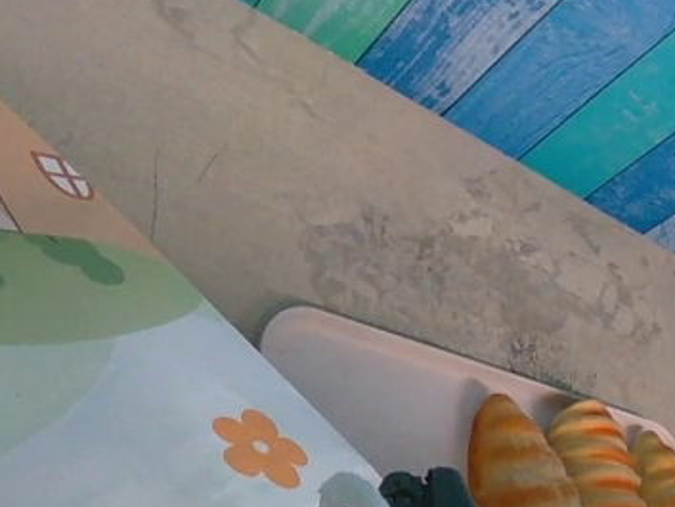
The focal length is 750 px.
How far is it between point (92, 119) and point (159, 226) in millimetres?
73

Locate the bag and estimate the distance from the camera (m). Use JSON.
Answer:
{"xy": [33, 425], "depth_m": 0.189}

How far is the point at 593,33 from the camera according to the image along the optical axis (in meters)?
0.593

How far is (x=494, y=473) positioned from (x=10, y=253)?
1.036 feet

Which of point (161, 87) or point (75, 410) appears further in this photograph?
point (161, 87)

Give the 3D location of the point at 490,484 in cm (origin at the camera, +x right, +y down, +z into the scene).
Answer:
(9.1, 13.7, 43.5)

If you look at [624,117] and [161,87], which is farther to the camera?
[624,117]

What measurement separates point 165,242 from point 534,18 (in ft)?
1.151

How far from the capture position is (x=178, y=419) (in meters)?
0.209

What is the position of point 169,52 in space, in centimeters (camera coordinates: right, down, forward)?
(-10.7, -13.0, 49.5)

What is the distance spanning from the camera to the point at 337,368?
17.41 inches

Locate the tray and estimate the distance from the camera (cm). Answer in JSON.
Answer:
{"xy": [377, 391], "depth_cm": 45.1}

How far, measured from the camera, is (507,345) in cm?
54.2

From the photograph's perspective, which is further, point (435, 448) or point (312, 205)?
point (312, 205)

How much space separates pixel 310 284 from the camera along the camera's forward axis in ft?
1.531

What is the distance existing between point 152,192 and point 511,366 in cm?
27.7

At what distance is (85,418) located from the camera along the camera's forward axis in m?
0.197

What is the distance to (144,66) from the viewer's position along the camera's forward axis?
0.477 meters

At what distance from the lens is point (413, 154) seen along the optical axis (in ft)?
1.938
